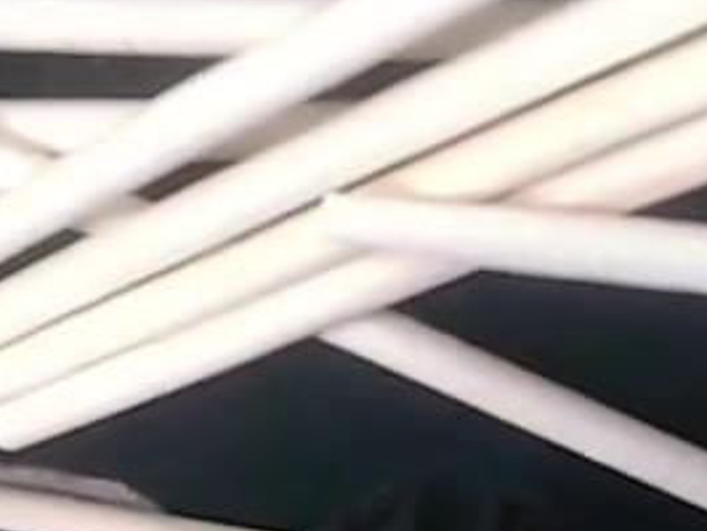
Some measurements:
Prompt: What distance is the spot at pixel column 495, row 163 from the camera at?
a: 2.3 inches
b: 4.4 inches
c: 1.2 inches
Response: b

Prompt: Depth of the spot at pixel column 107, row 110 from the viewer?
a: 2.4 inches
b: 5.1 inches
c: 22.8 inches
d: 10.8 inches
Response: b

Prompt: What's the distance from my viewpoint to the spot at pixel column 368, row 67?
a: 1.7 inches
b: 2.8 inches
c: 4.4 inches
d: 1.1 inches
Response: c

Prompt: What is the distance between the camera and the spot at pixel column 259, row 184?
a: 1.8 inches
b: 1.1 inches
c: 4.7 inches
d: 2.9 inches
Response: c

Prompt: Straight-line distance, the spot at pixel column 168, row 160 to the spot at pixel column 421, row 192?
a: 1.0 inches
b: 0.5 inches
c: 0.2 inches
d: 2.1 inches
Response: a

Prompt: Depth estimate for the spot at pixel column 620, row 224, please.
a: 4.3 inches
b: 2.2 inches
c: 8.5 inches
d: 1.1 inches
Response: a

